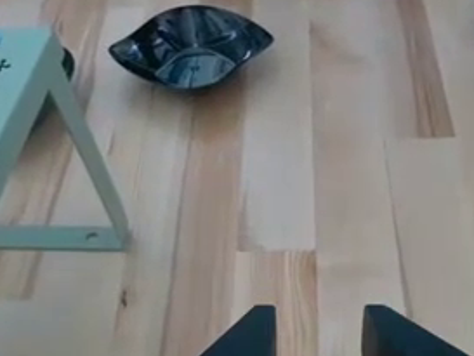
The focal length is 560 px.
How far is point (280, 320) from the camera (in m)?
0.29
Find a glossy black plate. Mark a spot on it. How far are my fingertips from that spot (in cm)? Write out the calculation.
Where the fingertips would meet: pixel (323, 334), depth: about 11.0 cm
Glossy black plate: pixel (200, 40), depth: about 38.7 cm
Ahead = object depth - fingertip depth = 38.7 - 11.0 = 27.7 cm
Right of the fingertips: about -5.9 cm
Down from the fingertips: about -15.4 cm
Total distance = sqrt(ahead^2 + right^2 + down^2) = sqrt(27.7^2 + (-5.9)^2 + (-15.4)^2) = 32.2 cm
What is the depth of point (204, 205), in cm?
33.2
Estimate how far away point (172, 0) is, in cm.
45.4
